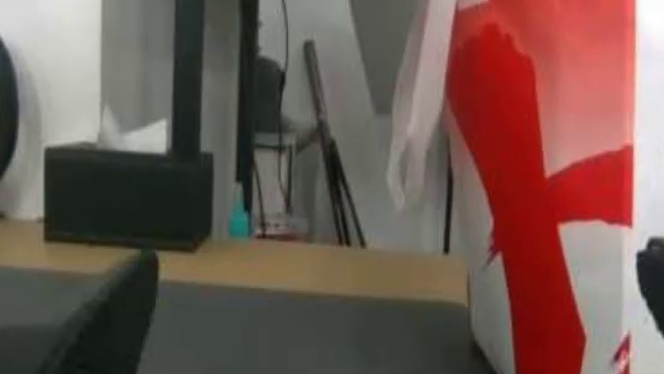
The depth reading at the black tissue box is 790 mm.
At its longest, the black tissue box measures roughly 218 mm.
